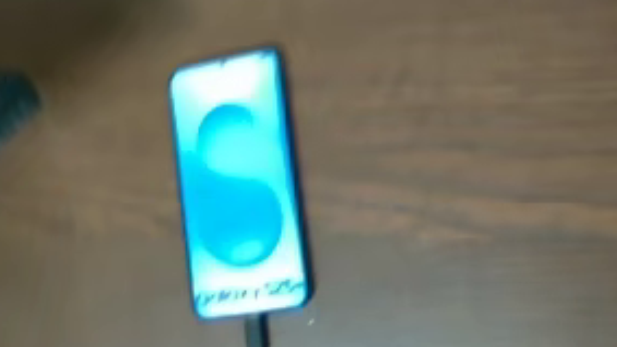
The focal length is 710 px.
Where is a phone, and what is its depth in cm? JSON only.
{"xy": [236, 169], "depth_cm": 43.5}
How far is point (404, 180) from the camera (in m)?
0.42
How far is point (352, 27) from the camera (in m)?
0.44
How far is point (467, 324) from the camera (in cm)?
40.2
